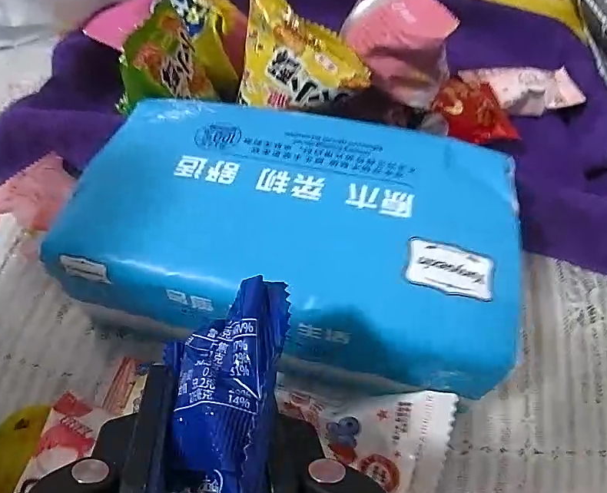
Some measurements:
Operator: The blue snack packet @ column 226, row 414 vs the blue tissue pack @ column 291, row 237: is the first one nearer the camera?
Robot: Yes
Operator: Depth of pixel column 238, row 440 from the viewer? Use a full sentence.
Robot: Along the camera's viewing axis, pixel column 238, row 440 is 3.2 inches out.
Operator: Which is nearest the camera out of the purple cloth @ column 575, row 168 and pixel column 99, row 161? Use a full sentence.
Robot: Depth-wise, of the purple cloth @ column 575, row 168 and pixel column 99, row 161, the nearer is pixel column 99, row 161.
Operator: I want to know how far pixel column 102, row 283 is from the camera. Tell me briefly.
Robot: Pixel column 102, row 283 sits 5.6 inches from the camera.
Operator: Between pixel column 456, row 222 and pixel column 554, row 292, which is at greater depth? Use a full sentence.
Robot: Given pixel column 456, row 222 and pixel column 554, row 292, the farther one from the lens is pixel column 554, row 292.
